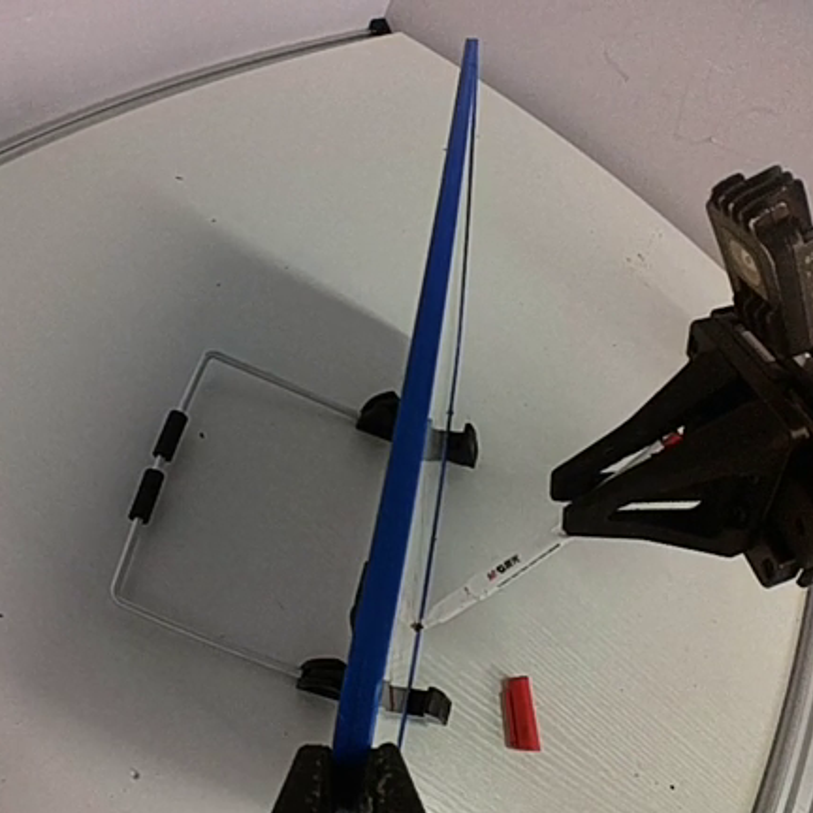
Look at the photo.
Question: Compute the displacement from the fingertips to the thin blue-framed whiteboard seen at [411, 499] in the end-effector frame.
A) 0.009 m to the right, 0.032 m down and 0.031 m forward
B) 0.009 m to the right, 0.032 m up and 0.031 m forward
Answer: B

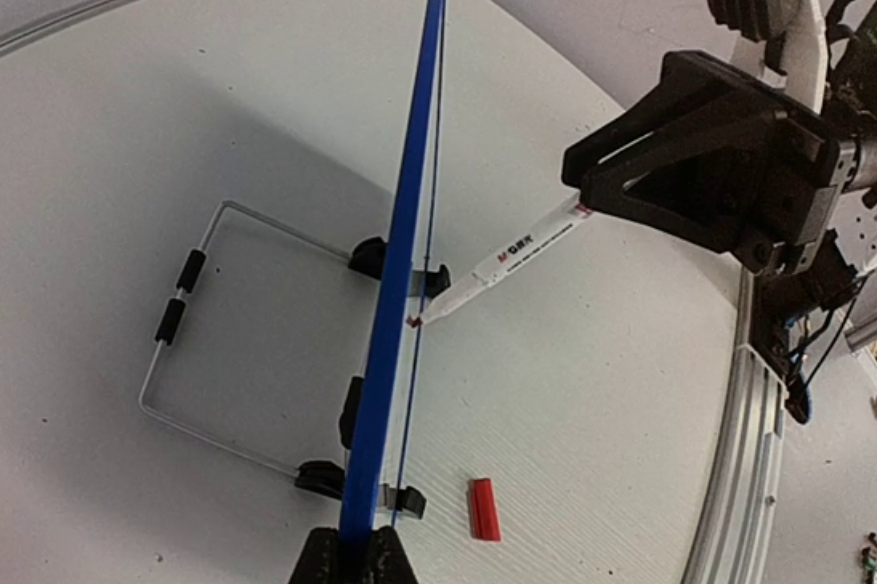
Question: Compute the displacement from the fingertips to the white marker seen at [569, 214] in the end-effector frame.
A) 0.079 m to the right, 0.021 m down and 0.123 m forward
B) 0.079 m to the left, 0.021 m down and 0.123 m forward
C) 0.079 m to the right, 0.021 m up and 0.123 m forward
D) 0.079 m to the left, 0.021 m up and 0.123 m forward
Answer: C

